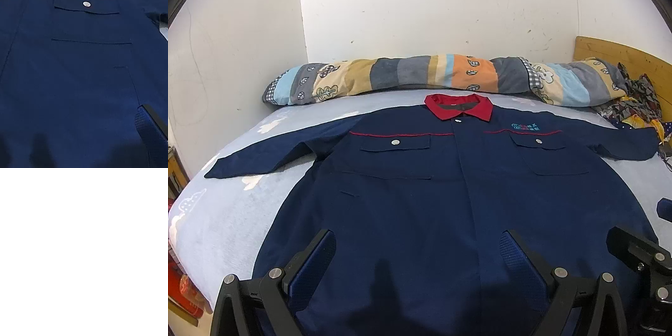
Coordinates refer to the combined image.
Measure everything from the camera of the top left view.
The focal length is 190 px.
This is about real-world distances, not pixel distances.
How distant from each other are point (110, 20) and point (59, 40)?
4.09 inches

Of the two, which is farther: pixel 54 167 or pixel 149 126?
pixel 54 167

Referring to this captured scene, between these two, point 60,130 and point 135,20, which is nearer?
point 60,130

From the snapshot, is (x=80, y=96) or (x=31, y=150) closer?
(x=31, y=150)

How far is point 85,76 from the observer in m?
0.239

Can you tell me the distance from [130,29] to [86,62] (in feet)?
0.354

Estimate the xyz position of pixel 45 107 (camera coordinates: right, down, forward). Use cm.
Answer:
(-4.1, 2.7, 20.6)

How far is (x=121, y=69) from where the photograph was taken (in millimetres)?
252

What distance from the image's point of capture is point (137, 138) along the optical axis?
199 mm

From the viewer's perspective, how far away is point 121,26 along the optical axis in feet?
1.008

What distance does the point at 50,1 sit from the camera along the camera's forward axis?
0.331m

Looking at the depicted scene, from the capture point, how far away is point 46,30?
0.282 m

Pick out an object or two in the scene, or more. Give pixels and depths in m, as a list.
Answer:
- large navy work jacket (34, 53): 0.250 m

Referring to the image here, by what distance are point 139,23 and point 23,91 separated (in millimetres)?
222

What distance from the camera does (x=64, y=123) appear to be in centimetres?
19.9

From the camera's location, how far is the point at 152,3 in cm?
36.8

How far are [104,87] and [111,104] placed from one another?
0.024 metres

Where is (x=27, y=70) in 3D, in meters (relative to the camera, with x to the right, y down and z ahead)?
(-0.070, -0.015, 0.231)
